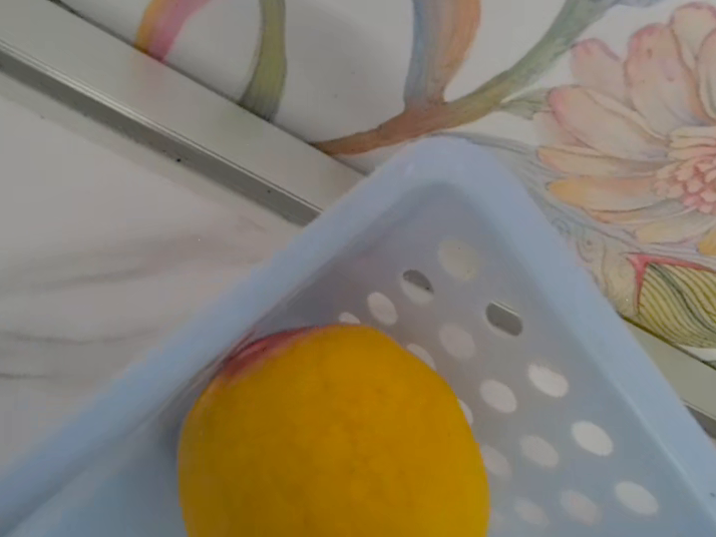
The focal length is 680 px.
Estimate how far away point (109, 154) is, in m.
0.185
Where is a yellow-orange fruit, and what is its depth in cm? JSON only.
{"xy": [332, 479], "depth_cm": 11.8}
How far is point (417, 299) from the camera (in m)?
0.150
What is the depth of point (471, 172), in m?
0.128
